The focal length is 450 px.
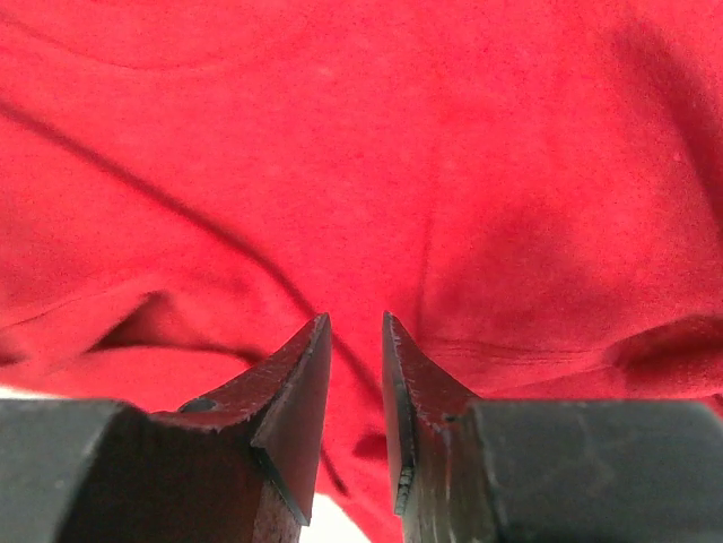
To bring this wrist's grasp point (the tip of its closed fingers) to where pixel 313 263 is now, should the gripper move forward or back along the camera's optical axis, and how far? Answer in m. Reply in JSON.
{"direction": "forward", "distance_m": 0.035}

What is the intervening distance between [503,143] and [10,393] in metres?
0.254

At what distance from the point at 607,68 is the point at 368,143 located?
0.082m

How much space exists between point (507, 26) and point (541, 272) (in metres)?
0.085

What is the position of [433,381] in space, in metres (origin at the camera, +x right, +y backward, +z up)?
(0.013, -0.090, -0.023)

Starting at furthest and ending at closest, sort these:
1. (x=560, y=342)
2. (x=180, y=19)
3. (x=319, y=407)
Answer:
1. (x=560, y=342)
2. (x=180, y=19)
3. (x=319, y=407)

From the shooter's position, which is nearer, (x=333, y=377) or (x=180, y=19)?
(x=180, y=19)

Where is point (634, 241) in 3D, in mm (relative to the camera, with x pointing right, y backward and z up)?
(91, -152, 10)

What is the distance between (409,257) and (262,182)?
0.065 metres

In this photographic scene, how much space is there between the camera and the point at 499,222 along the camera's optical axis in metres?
0.165

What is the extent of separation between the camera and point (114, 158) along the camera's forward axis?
17.2 centimetres

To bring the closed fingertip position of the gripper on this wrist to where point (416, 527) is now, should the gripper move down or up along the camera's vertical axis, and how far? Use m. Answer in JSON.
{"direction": "down", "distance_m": 0.024}

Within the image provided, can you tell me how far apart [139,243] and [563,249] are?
156 millimetres

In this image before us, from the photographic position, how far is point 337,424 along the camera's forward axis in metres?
0.203

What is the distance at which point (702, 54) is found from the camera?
0.125m

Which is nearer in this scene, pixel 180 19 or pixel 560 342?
pixel 180 19

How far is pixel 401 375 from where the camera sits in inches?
3.67

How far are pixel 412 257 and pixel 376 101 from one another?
0.061 meters

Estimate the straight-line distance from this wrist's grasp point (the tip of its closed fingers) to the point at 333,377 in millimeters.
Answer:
56

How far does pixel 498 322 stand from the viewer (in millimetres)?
182

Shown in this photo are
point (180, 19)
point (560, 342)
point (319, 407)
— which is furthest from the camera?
point (560, 342)

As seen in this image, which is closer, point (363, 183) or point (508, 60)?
point (508, 60)

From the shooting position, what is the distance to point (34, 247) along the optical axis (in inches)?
6.58

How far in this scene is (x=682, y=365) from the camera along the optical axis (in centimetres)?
15.7

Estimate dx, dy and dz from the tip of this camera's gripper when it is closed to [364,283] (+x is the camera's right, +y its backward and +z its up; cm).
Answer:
(0.3, -3.6, 1.3)

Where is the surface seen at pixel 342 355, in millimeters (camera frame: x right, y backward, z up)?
(-12, -196, -38)

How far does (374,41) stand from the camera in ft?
0.499
